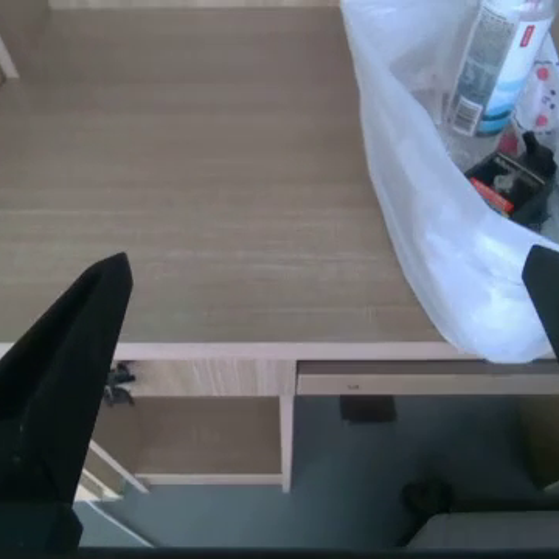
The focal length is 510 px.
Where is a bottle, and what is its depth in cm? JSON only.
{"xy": [511, 28], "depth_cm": 36.6}
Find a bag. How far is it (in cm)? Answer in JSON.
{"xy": [461, 247], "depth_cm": 30.8}
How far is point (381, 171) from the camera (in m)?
0.402
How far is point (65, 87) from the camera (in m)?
0.549
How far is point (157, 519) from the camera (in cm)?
97.4
